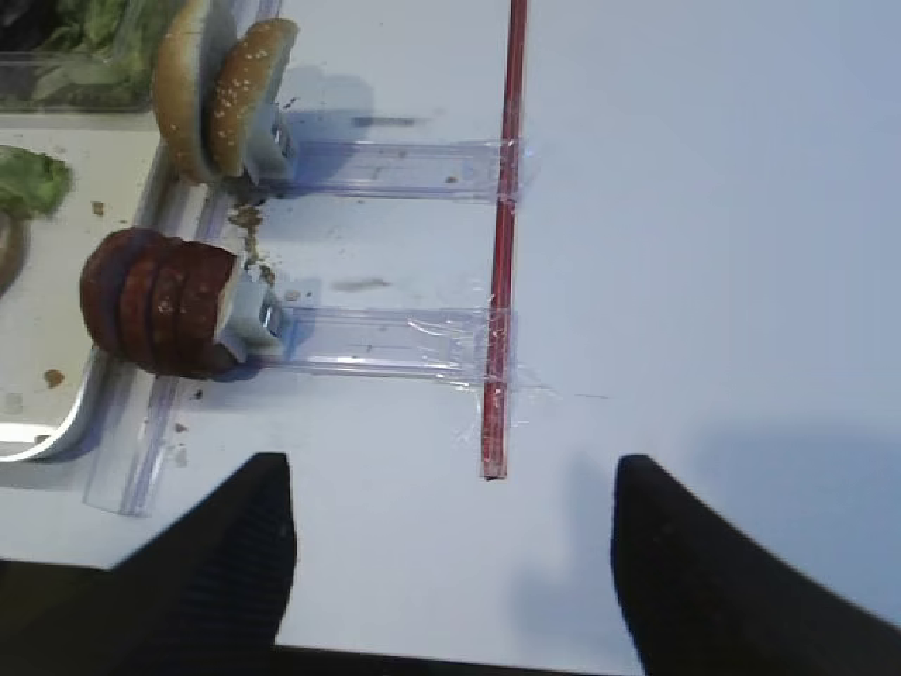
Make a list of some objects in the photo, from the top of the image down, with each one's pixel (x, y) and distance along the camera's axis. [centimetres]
1. sesame burger bun: [190, 55]; 31.0 cm
2. clear plastic container: [99, 55]; 39.0 cm
3. sesame burger bun: [251, 75]; 31.8 cm
4. clear plastic rail: [463, 171]; 39.3 cm
5. green lettuce leaf: [31, 185]; 39.2 cm
6. white tray: [45, 354]; 35.9 cm
7. red strip: [496, 390]; 33.5 cm

